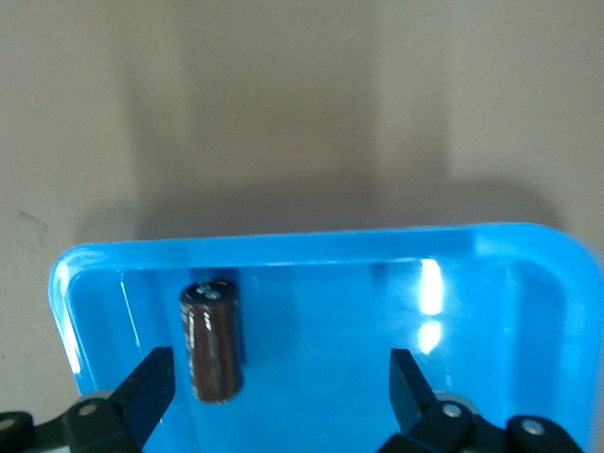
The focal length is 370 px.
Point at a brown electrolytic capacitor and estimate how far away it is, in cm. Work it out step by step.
Pixel: (212, 339)
Edges: (208, 281), (215, 403)
Size in the image = sqrt((215 - 208)**2 + (403 - 281)**2) = 122 px
True size ~ 6.5 cm
Distance from the camera = focal length * true size / size in the image = 370 * 6.5 / 122 = 19.7 cm
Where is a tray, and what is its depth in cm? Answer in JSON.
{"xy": [377, 330], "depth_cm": 19.2}
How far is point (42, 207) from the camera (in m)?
0.214
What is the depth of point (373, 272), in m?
0.183
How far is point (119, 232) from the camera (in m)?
0.208
